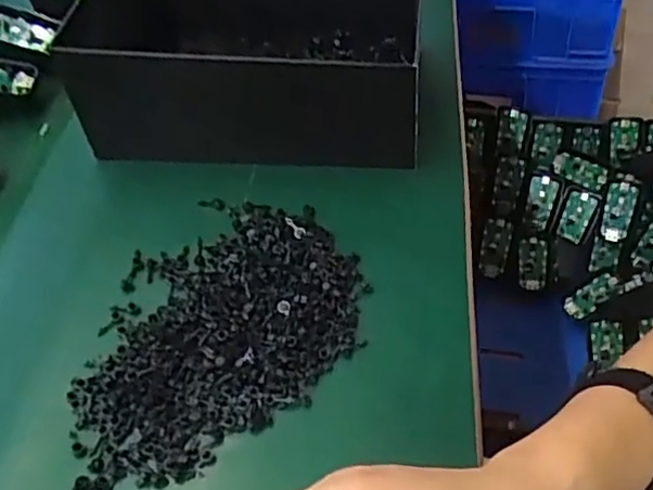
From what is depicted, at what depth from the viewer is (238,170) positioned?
50.8 centimetres

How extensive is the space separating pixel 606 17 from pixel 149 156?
71.5 centimetres

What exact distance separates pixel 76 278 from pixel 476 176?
417 mm

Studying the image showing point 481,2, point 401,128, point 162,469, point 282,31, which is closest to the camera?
point 162,469

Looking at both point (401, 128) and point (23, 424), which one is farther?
point (401, 128)

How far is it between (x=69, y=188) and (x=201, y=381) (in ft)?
0.688

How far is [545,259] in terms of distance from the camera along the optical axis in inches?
27.78

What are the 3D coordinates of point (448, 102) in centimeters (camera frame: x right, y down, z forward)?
(9.9, -11.2, 53.3)

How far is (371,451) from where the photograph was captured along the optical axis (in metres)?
0.366

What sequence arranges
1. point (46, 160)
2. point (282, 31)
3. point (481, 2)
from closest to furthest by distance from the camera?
point (46, 160)
point (282, 31)
point (481, 2)

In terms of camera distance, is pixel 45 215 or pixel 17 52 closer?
pixel 45 215

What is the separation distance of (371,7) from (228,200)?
21.4cm

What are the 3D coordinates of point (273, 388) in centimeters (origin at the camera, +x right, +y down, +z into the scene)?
(-2.6, 8.0, 38.0)

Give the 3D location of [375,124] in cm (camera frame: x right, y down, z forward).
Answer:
(3.8, -8.3, 48.0)

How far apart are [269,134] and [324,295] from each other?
0.442 feet

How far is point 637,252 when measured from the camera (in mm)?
678

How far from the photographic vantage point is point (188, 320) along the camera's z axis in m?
0.407

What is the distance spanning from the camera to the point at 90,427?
37.7 centimetres

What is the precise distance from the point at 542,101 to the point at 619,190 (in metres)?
0.421

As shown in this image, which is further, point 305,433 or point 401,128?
point 401,128

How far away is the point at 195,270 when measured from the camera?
1.460 ft

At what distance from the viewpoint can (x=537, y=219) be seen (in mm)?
745

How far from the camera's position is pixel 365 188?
489 millimetres
